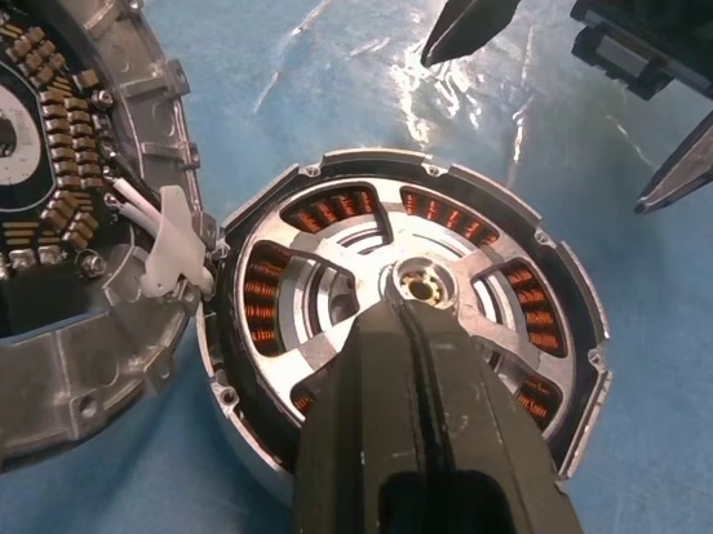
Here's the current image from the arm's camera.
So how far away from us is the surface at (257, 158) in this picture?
approx. 7 inches

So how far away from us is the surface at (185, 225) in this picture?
approx. 4 inches

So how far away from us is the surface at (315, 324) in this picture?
approx. 4 inches

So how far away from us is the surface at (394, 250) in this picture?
approx. 5 inches

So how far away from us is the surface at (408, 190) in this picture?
approx. 5 inches

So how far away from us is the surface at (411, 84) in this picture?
approx. 9 inches

